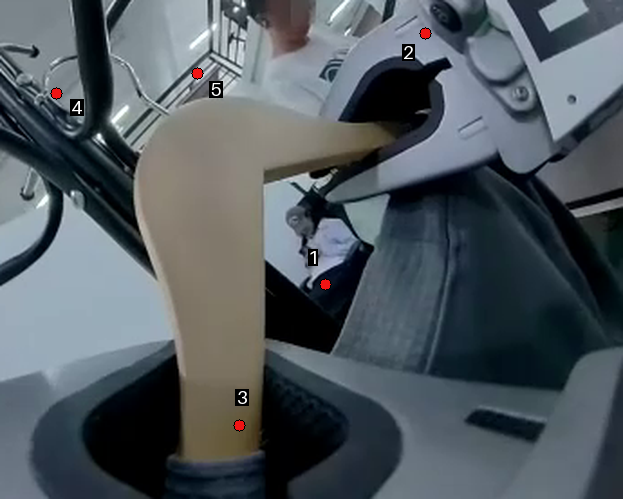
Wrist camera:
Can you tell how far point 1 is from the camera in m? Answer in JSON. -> {"answer_m": 1.98}
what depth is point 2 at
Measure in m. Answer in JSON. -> {"answer_m": 0.12}
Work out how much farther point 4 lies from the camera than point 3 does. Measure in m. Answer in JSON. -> {"answer_m": 2.75}
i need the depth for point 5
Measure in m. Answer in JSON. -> {"answer_m": 4.24}
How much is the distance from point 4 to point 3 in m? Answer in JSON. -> {"answer_m": 5.79}
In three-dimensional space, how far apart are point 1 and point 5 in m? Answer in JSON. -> {"answer_m": 4.78}
